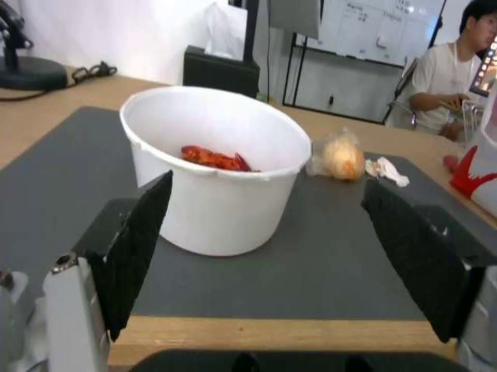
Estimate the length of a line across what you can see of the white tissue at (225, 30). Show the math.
Actual span ≈ 9.8 cm
Opposite edges: (208, 29), (245, 32)
Apparent span = sqrt((245 - 208)^2 + (32 - 29)^2) = 37 px
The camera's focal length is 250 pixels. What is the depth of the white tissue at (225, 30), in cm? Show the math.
Distance = focal length * actual span / apparent span = 250 * 9.8 / 37 = 66.2 cm
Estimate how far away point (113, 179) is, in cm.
35.2
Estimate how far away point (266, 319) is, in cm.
24.3
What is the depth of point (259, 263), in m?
0.29
